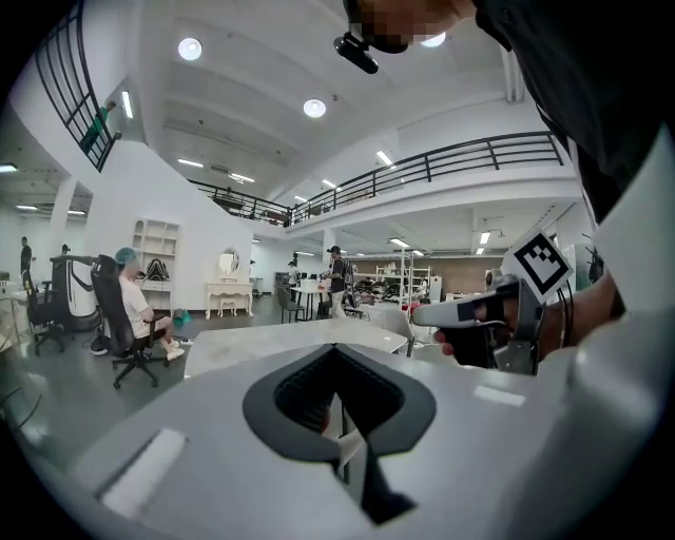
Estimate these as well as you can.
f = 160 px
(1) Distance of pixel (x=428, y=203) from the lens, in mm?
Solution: Approximately 2629 mm.
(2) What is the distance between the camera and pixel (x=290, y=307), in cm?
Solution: Approximately 286.7 cm.
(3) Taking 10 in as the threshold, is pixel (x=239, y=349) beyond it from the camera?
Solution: Yes.
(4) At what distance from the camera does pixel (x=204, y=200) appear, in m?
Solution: Approximately 2.727 m.
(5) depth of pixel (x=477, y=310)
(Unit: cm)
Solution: Approximately 11.9 cm.
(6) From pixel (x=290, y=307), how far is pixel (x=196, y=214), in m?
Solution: Approximately 2.779 m.
